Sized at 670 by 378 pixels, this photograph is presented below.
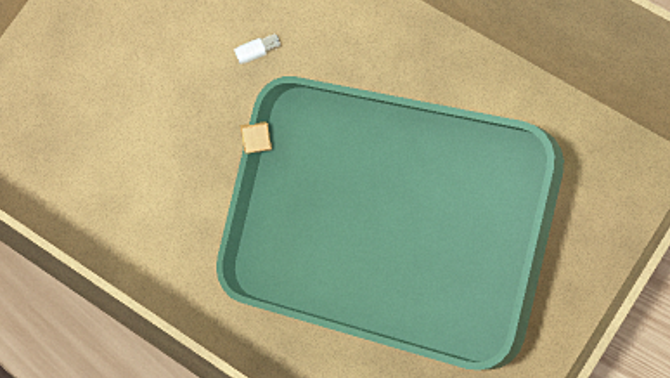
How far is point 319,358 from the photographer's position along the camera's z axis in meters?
1.265

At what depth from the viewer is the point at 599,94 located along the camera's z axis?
1.306 metres

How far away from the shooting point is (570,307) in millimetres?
1273

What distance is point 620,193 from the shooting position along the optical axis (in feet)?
4.262

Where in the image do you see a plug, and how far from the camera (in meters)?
[257,49], 1.325 meters

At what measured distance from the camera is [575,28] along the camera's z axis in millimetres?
1214

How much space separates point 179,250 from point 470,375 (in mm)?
269

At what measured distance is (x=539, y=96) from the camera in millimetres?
1323

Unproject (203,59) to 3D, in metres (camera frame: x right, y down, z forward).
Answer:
(-0.120, -0.118, 1.339)

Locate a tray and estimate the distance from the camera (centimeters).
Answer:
(393, 221), 120.0 centimeters

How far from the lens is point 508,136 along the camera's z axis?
3.835ft

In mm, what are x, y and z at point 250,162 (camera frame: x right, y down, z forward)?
(-71, -22, 1239)

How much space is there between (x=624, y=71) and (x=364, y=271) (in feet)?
0.881

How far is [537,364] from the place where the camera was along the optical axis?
1261mm
